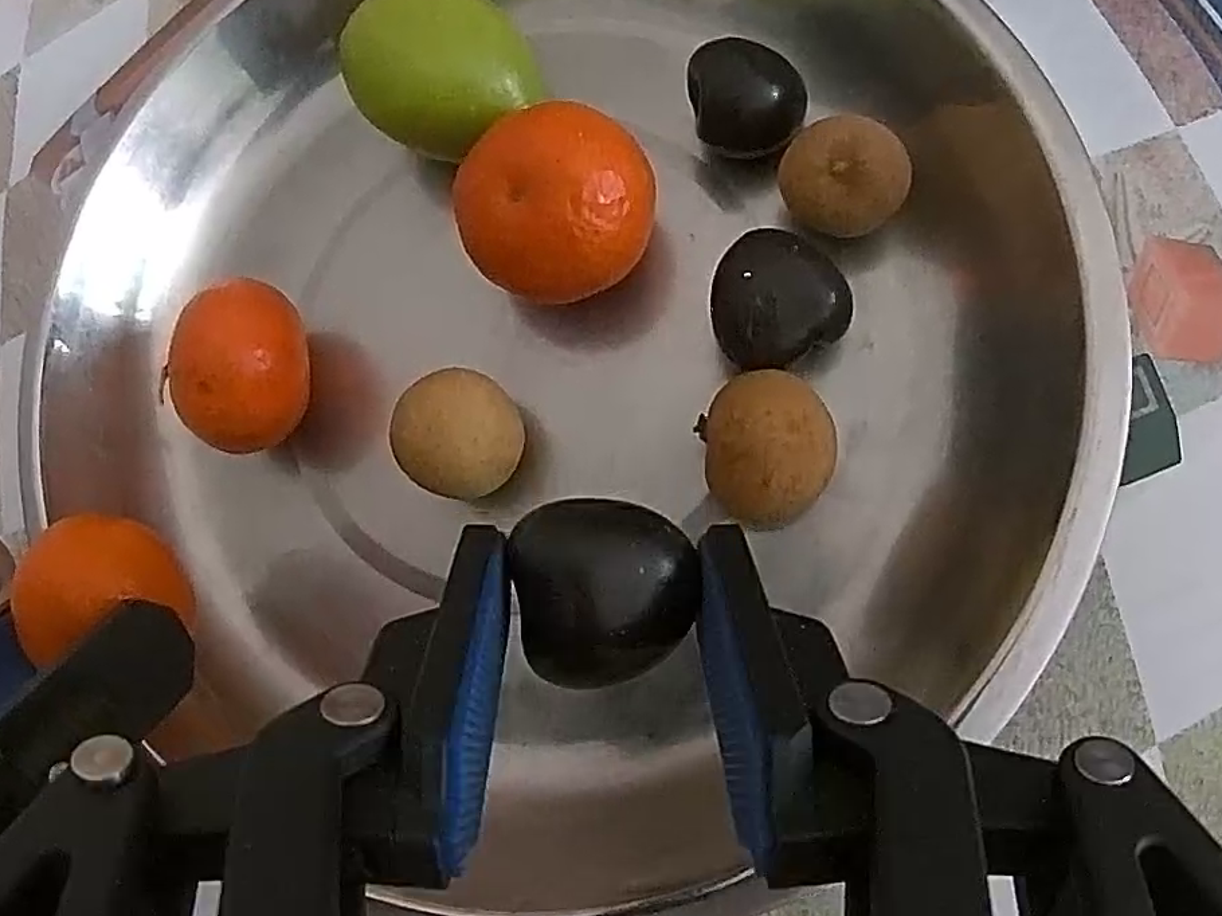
> Is the measured width of the dark fruit at (607, 582) above 37 mm? (yes/no)
no
> Horizontally in the photo, is the path from the steel plate at (972, 388) to the green fruit at (435, 61) to the right or to the left?
left
> Moving the steel plate at (972, 388) horizontally to reach the dark fruit at (607, 582): right or left?
left
> Considering only the image's vertical axis, to reach the dark fruit at (607, 582), which way does the steel plate at (972, 388) need to move?
down
> From what you can see on screen, is the steel plate at (972, 388) up or down from the green fruit at (435, 61)?
down
